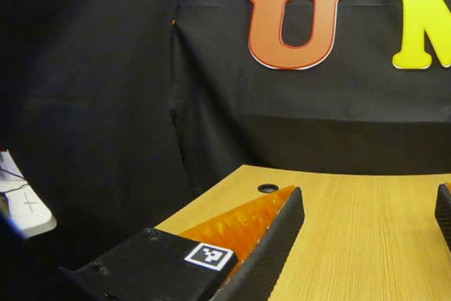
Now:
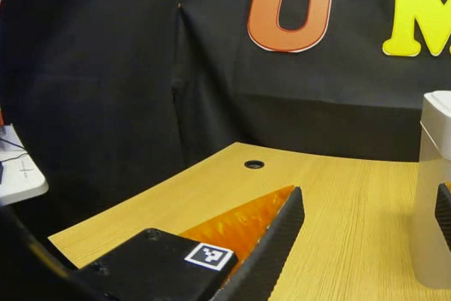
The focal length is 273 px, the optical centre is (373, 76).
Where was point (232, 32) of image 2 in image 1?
[232, 49]
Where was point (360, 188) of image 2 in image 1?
[385, 208]
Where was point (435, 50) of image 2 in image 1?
[446, 62]
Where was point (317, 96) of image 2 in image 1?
[328, 114]
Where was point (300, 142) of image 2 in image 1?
[312, 162]
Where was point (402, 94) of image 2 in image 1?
[416, 108]
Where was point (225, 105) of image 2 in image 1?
[230, 127]
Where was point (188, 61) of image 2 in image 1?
[186, 81]
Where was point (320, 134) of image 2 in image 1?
[334, 154]
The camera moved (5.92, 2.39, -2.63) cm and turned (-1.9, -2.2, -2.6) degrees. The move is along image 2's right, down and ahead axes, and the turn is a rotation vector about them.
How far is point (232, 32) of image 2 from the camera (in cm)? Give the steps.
Match in image 1: (232, 49)
Lens distortion: too large to triangulate
Depth by eye ≈ 77.5 cm
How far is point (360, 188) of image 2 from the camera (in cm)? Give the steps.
Match in image 1: (385, 208)
Lens distortion: too large to triangulate
Depth by eye ≈ 55.5 cm
